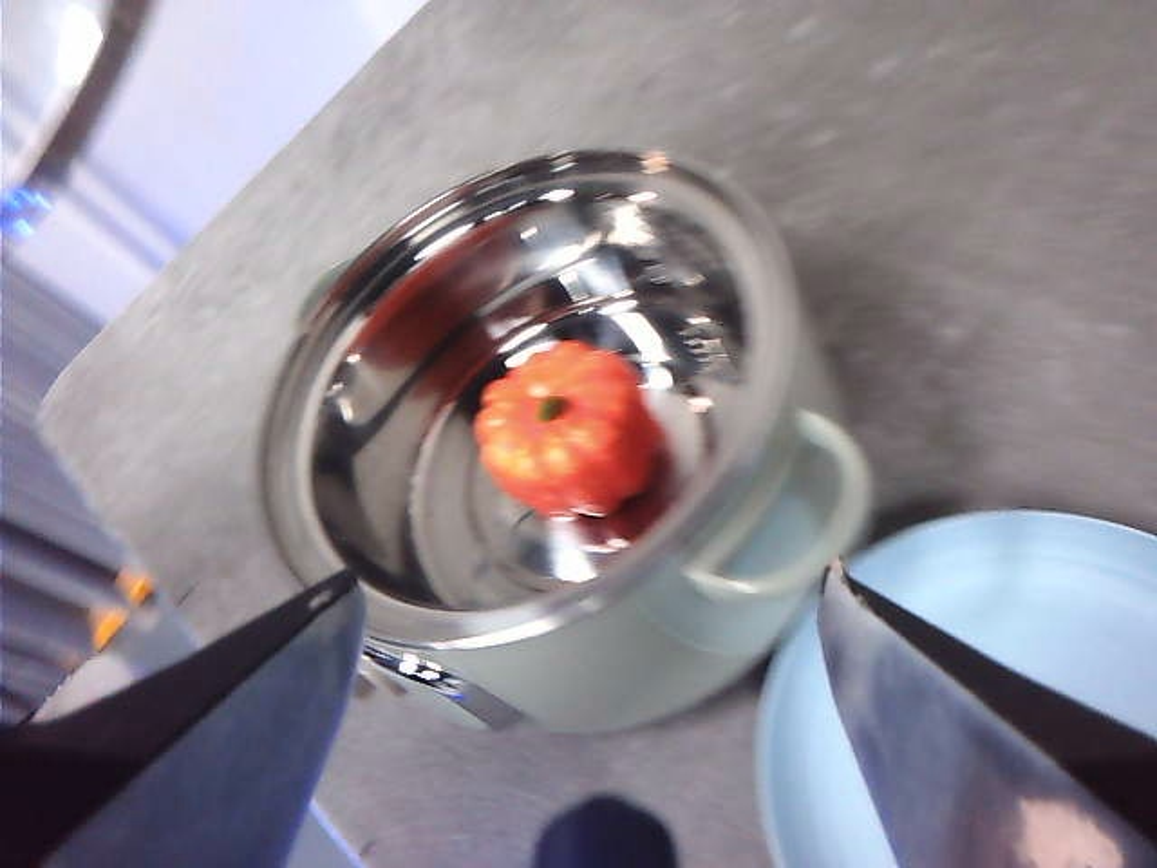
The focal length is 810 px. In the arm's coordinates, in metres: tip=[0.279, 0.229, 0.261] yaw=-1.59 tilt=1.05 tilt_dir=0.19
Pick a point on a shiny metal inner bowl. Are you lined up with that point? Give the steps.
Shiny metal inner bowl: at (617, 252)
Spot straight below the gripper: (792, 847)
Offset right in the image ≈ -0.035 m
Offset up in the image ≈ 0.238 m
Image right, in the arm's axes = (cos(yaw), sin(yaw)) = (cos(-1.59), sin(-1.59)) = (-0.019, -1.000)
Image up, in the arm's axes = (-sin(yaw), cos(yaw)) = (1.000, -0.019)
Move = offset right × image right + offset up × image up = -0.035 × (-0.019, -1.000) + 0.238 × (1.000, -0.019) = (0.239, 0.030) m
New position = tip + move = (0.279, 0.229) + (0.239, 0.030) = (0.518, 0.259) m
Distance to move = √(0.239² + 0.030²) = 0.241 m
Lined up (within 0.02 m)? 0.241 ≥ 0.02, so no
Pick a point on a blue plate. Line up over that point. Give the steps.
Blue plate: at (1051, 592)
Spot straight below the gripper: (792, 847)
Offset right in the image ≈ 0.114 m
Offset up in the image ≈ 0.087 m
Image right, in the arm's axes = (cos(yaw), sin(yaw)) = (cos(-1.59), sin(-1.59)) = (-0.019, -1.000)
Image up, in the arm's axes = (-sin(yaw), cos(yaw)) = (1.000, -0.019)
Move = offset right × image right + offset up × image up = 0.114 × (-0.019, -1.000) + 0.087 × (1.000, -0.019) = (0.085, -0.116) m
New position = tip + move = (0.279, 0.229) + (0.085, -0.116) = (0.364, 0.113) m
Distance to move = √(0.085² + (-0.116)²) = 0.144 m
Already lined up (within 0.02 m)? 0.144 ≥ 0.02, so no
